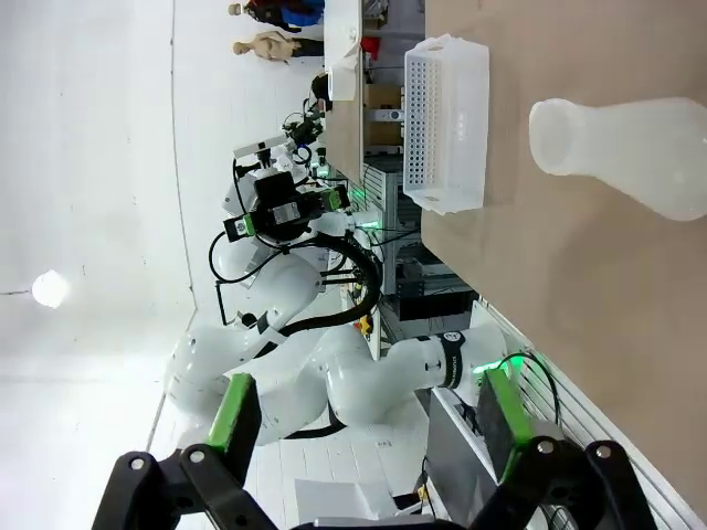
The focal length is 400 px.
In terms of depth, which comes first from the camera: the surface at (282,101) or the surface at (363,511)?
Going with the surface at (363,511).
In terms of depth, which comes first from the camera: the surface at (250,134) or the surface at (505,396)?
Going with the surface at (505,396).
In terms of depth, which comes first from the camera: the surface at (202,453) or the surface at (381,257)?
Going with the surface at (202,453).
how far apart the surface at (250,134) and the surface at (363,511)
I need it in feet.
My estimate is 12.9 ft.
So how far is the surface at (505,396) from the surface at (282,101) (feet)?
The distance is about 14.8 ft.
